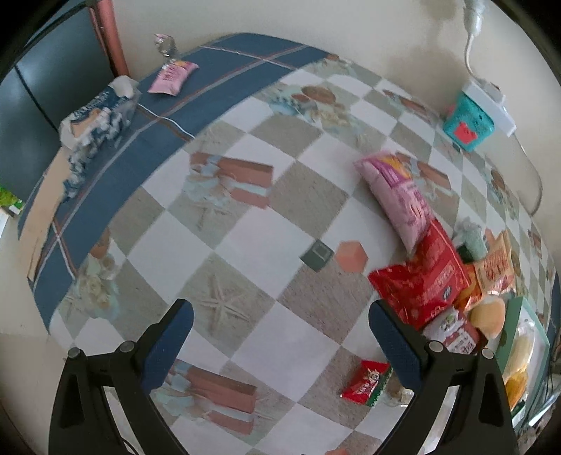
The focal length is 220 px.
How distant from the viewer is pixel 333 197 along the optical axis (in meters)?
0.20

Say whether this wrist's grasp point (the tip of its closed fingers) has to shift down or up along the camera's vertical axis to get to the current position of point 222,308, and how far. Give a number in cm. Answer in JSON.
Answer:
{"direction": "down", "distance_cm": 1.9}

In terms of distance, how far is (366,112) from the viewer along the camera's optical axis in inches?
9.89

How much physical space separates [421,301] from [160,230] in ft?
0.77

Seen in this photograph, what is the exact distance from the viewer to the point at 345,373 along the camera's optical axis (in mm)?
149

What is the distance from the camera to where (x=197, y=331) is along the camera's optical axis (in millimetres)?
154

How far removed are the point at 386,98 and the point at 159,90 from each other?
364 mm

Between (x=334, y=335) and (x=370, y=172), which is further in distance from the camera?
(x=370, y=172)

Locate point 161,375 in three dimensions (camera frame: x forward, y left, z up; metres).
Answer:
(0.064, 0.047, -0.054)

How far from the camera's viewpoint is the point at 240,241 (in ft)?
0.59

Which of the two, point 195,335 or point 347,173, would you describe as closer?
point 195,335

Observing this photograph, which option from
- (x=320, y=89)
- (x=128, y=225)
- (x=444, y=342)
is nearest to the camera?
(x=444, y=342)

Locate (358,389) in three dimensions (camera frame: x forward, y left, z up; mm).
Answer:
(134, -63, -120)

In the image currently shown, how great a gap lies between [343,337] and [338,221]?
10.4 centimetres

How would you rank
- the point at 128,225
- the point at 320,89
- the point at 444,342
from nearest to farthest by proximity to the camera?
the point at 444,342, the point at 128,225, the point at 320,89

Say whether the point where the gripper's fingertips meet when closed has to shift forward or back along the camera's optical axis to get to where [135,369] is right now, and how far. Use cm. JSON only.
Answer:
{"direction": "back", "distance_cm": 7.8}

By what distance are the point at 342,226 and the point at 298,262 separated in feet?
0.18

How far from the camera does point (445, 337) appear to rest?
0.438 ft

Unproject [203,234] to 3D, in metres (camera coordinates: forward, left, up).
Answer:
(0.180, 0.066, 0.005)

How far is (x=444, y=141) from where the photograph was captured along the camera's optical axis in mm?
254

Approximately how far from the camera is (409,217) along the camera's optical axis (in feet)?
0.53

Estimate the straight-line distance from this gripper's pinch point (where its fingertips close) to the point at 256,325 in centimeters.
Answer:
4.7

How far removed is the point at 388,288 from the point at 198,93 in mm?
346

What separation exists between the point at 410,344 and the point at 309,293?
10.6 cm

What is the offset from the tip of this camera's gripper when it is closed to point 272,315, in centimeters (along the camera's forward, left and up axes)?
(3.2, 0.5, -2.4)

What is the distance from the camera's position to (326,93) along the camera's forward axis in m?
0.26
